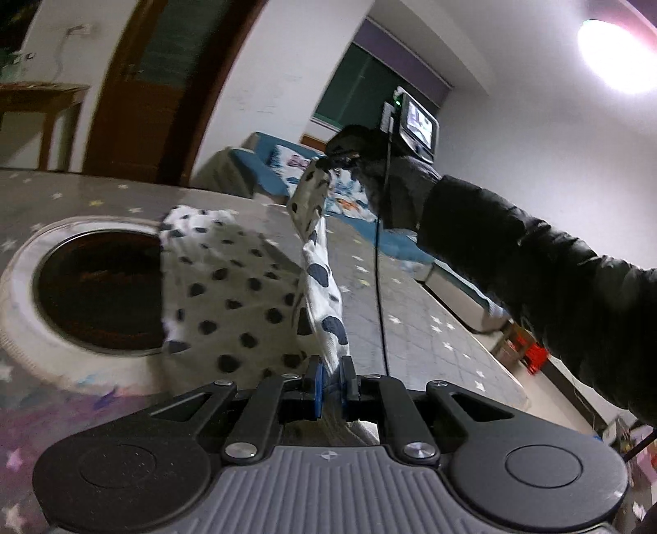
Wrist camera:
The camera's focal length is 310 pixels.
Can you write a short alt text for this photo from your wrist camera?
A black gripper and a black-sleeved arm hold up a cloth above a table in a living room.
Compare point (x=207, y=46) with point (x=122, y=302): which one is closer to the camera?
point (x=122, y=302)
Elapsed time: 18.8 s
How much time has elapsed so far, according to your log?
18.8 seconds
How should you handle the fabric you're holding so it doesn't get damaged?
Grip it gently but firmly and lift it slowly, without yanking or stretching it.
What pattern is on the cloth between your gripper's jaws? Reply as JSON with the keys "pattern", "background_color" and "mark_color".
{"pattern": "polka dots", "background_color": "white", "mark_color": "dark"}
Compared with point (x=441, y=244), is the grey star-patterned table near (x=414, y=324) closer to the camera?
no
